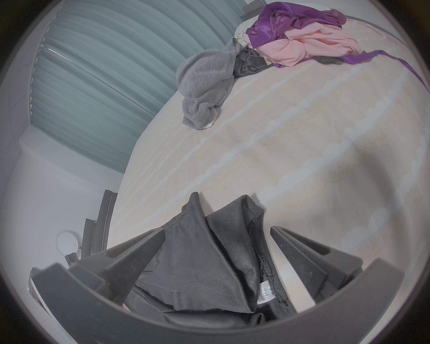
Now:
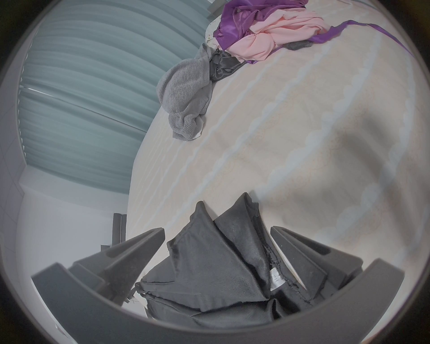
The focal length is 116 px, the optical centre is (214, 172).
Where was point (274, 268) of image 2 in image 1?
[266, 281]
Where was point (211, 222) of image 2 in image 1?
[202, 217]
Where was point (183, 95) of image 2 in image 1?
[203, 82]
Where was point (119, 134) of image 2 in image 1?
[128, 112]
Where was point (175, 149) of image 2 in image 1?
[181, 136]
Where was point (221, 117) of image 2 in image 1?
[237, 111]
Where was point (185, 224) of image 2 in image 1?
[176, 214]
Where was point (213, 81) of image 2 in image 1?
[235, 76]
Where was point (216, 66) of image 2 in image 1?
[241, 62]
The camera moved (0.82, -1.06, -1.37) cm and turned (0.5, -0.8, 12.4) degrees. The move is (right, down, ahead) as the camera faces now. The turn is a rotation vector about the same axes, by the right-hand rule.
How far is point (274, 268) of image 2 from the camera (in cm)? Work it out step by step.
In image 1: (266, 281)
Lens distortion: too large to triangulate
Estimated depth ~ 8.8 cm
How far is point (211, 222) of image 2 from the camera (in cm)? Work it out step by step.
In image 1: (202, 217)
Lens distortion: small
Without the rotation = (202, 217) rotated by (-0.5, 0.8, -12.4) degrees = (214, 219)
Disparity in x = 214 - 211 = 3 px, too small to triangulate
Estimated depth ~ 15.4 cm
